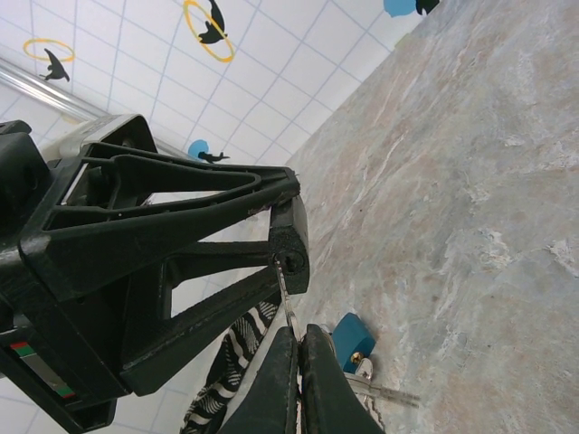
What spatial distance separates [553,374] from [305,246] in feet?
0.431

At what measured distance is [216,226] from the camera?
110mm

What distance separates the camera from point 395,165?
0.350 m

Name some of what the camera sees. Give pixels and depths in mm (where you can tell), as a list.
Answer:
- small blue padlock (351, 337): 268 mm
- key (283, 300)

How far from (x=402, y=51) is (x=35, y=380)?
49.9cm

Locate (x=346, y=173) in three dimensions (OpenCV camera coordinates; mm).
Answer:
(68, -56, 446)

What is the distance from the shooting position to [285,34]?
0.555 meters

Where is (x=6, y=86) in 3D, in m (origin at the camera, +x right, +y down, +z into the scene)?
(-0.583, -0.267, 0.714)

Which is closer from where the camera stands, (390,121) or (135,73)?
(390,121)

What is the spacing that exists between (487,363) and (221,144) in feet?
2.303

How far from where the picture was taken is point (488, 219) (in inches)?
8.78

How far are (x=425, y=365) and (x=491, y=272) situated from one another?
0.069m

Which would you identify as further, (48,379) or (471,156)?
(471,156)

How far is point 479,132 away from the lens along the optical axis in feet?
0.874

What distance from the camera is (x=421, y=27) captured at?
0.445 metres

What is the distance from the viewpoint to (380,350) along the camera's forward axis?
0.254 meters

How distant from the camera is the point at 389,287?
10.93 inches

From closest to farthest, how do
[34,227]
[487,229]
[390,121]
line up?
[34,227] → [487,229] → [390,121]
